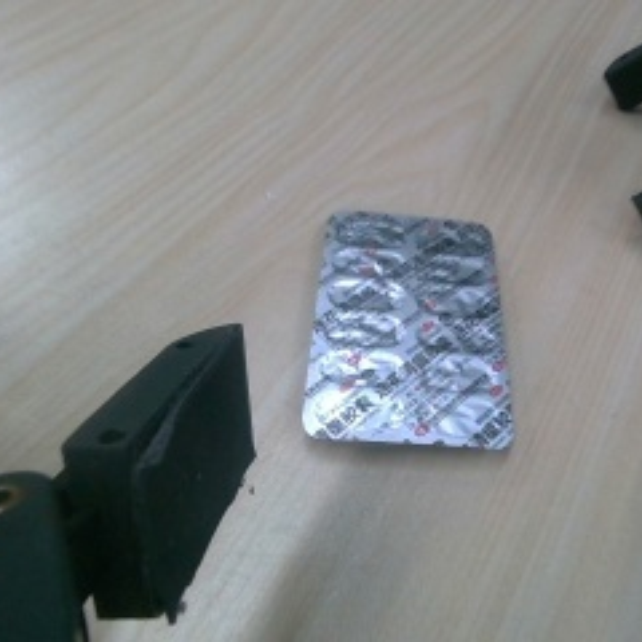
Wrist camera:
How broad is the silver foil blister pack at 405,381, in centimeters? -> Somewhere near 5.7 cm.
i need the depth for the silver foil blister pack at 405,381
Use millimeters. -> The silver foil blister pack at 405,381 sits about 163 mm away.
